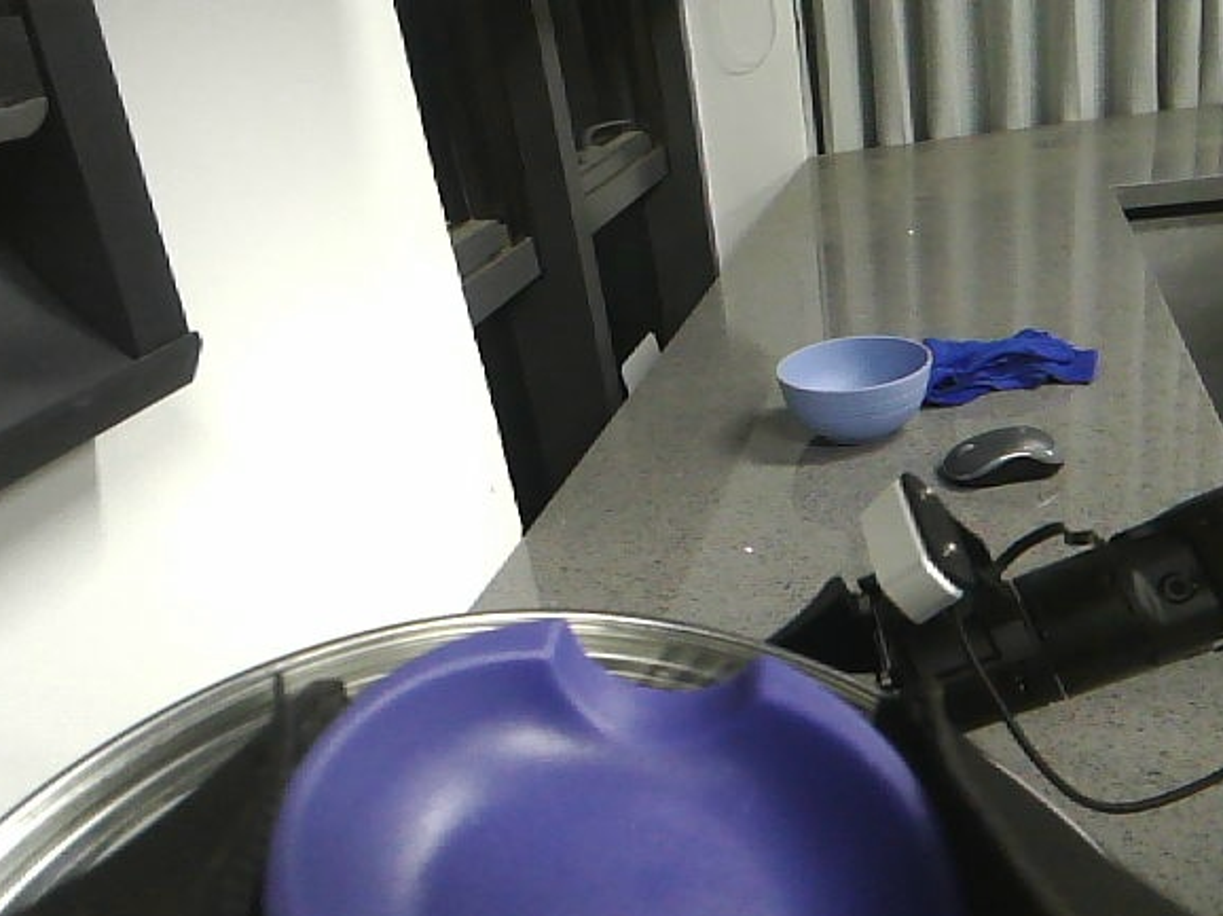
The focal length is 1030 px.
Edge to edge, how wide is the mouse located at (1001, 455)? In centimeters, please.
4.5 cm

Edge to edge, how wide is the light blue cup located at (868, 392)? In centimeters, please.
12.9 cm

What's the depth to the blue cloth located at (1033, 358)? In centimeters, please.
104.1 cm

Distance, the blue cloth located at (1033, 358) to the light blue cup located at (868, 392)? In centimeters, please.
22.9 cm

